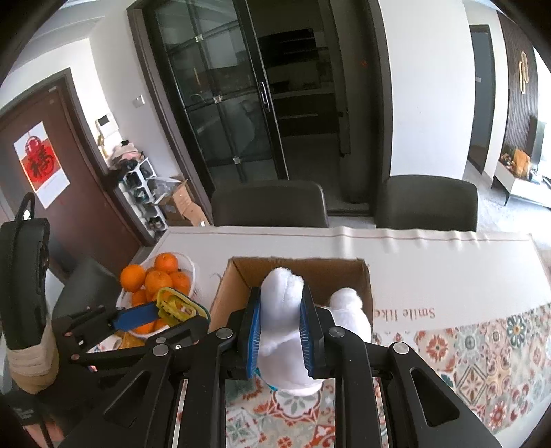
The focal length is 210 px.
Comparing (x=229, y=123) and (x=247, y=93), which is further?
(x=229, y=123)

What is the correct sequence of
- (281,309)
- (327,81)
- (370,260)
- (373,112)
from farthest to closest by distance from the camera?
(327,81) → (373,112) → (370,260) → (281,309)

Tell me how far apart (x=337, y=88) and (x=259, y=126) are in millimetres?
600

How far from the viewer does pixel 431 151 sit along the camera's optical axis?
1.010 metres

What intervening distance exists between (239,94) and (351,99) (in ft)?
2.429

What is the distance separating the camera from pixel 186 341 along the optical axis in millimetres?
123

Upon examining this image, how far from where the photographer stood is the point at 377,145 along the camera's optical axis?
130.1cm

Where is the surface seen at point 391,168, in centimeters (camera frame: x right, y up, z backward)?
(72.8, 44.9, -118.7)

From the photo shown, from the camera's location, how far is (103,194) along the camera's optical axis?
1433mm

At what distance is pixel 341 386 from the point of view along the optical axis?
0.178 ft

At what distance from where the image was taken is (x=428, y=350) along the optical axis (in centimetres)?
29.6

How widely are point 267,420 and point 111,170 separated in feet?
6.429

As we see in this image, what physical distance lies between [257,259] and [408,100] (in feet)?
3.992

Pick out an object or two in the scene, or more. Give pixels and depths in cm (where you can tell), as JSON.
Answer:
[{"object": "white shoe rack", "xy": [144, 196], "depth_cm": 157.2}, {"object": "white plush toy", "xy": [282, 310], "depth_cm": 10.8}, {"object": "black glass-door cabinet", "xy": [234, 114]}, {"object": "red paper ornament", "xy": [37, 161]}]

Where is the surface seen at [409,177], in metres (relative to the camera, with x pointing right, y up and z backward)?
(0.384, 0.174, -0.519)

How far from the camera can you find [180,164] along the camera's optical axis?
4.996 feet

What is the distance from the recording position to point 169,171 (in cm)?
159.3

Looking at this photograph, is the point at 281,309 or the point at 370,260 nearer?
the point at 281,309
